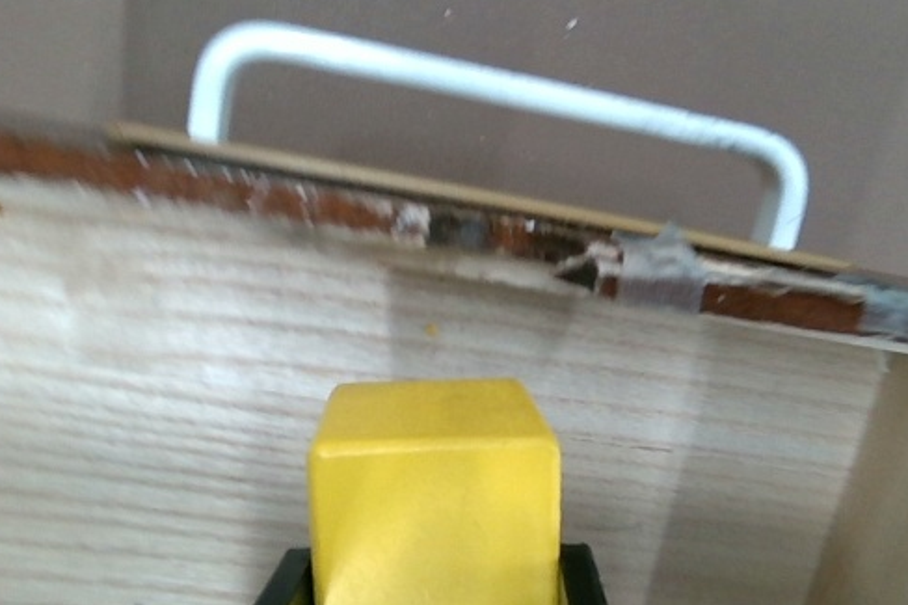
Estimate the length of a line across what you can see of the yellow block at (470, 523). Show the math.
True span ≈ 4.9 cm
Opposite edges: (309, 533), (560, 519)
Apparent span = √((560 - 309)² + (533 - 519)²) = 251 px
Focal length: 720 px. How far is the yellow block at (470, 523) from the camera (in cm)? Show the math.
Distance = focal length × true span / apparent span = 720 × 4.9 / 251 = 14.1 cm
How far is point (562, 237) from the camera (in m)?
0.167
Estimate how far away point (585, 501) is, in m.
0.241
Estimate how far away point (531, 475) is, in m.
0.140
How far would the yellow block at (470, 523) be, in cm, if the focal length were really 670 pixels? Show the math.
Distance = focal length × true span / apparent span = 670 × 4.9 / 251 = 13.1 cm
